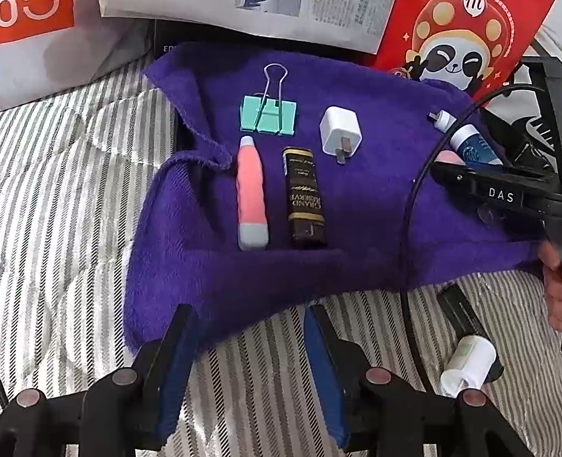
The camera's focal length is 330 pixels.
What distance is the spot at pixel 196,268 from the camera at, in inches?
About 5.6 inches.
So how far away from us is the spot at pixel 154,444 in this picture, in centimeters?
About 6.1 centimeters.
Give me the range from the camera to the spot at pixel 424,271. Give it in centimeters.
About 19.5 centimeters.
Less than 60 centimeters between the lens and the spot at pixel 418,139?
Yes.
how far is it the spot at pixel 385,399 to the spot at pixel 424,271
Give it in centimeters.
About 14.2 centimeters.
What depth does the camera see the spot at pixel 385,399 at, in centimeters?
About 7.0 centimeters.
